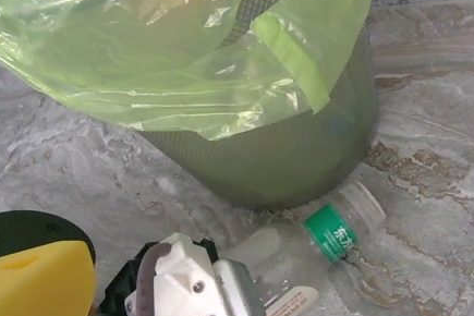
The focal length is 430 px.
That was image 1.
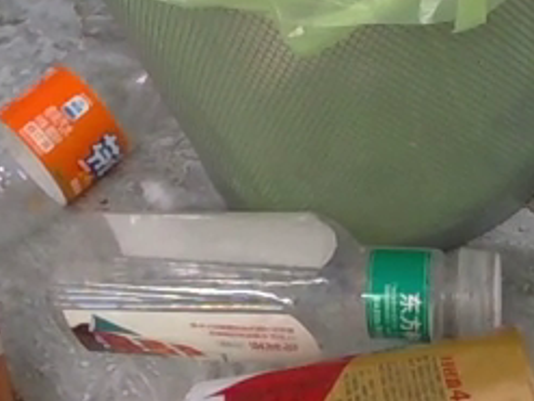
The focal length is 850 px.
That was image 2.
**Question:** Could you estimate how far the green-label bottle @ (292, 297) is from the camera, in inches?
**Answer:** Maybe 14.4in.

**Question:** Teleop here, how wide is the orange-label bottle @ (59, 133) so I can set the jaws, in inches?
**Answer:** It's about 2.3in across.

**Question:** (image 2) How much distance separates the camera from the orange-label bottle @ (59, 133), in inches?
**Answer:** Depth: 18.8in.

